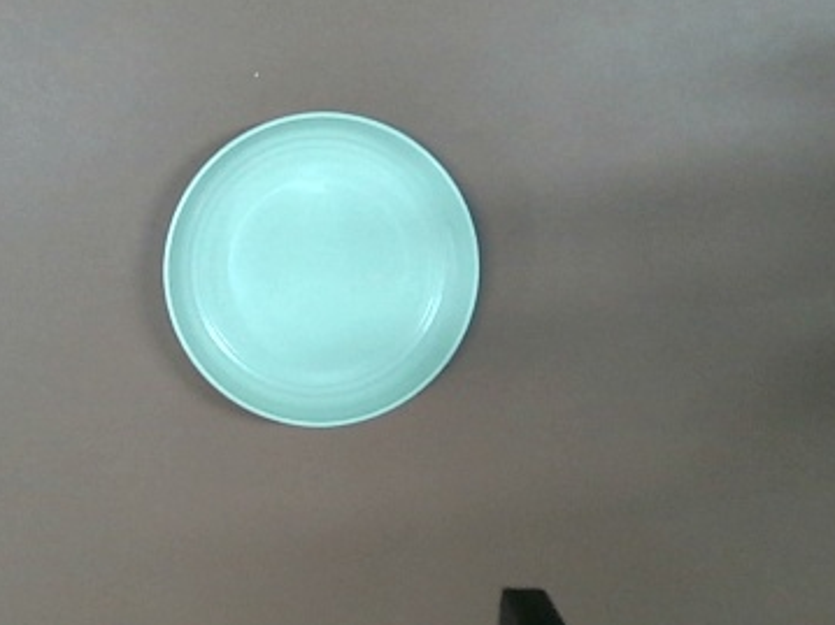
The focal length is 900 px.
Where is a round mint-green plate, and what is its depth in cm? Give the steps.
Pixel: (322, 259)
Opposite edges: (322, 112), (322, 426)
Apparent size = 426 - 112 = 314 px
Physical size ≈ 18.4 cm
Distance from the camera = focal length * physical size / apparent size = 900 * 18.4 / 314 = 52.7 cm
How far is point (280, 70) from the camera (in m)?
0.522
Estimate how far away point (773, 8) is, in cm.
51.4
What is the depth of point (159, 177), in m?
0.534
